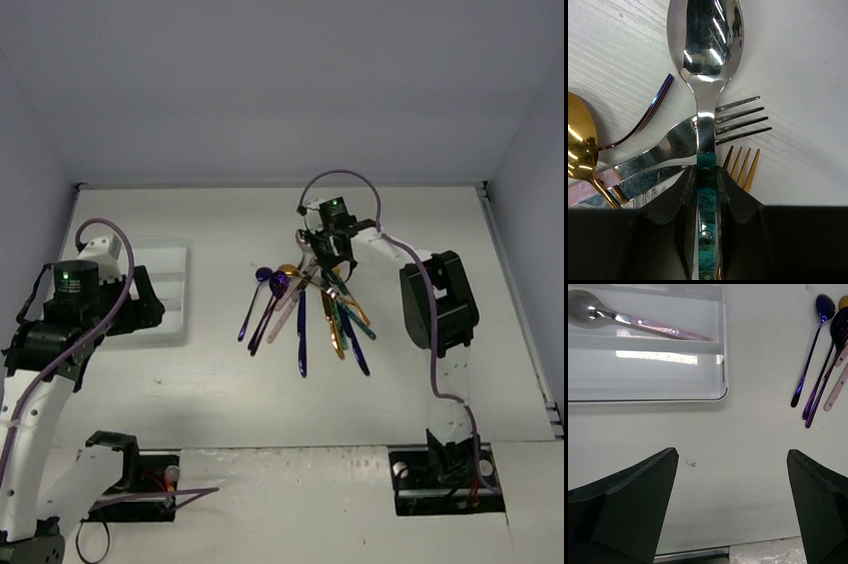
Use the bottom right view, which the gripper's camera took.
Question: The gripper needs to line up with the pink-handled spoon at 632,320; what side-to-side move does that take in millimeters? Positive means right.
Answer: -145

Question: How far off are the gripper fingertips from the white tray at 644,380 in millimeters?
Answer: 235

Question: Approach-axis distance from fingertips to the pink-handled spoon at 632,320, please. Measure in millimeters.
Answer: 231

